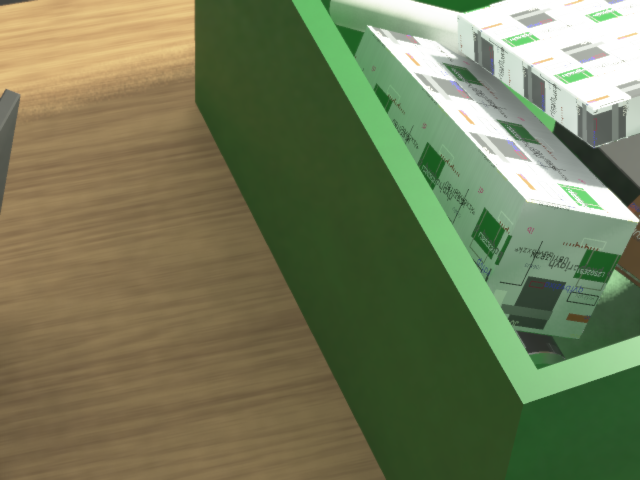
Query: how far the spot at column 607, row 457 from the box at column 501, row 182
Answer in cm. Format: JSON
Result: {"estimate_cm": 13.9}
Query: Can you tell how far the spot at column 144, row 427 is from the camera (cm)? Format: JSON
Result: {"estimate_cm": 102.0}
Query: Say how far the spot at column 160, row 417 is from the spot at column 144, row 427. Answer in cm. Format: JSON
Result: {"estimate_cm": 1.1}
